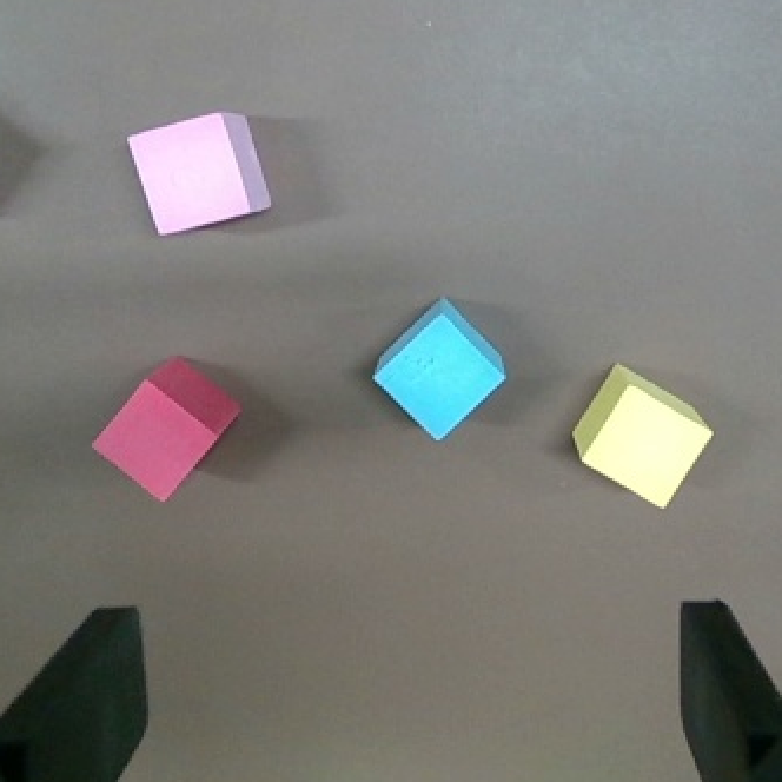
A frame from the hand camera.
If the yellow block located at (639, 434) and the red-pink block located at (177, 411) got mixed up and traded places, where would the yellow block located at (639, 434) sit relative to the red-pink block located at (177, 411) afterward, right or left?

left

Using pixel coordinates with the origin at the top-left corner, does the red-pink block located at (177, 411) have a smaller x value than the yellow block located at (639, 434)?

yes

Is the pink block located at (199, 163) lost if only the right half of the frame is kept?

yes

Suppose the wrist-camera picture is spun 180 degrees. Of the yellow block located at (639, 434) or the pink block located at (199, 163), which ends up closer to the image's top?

the yellow block

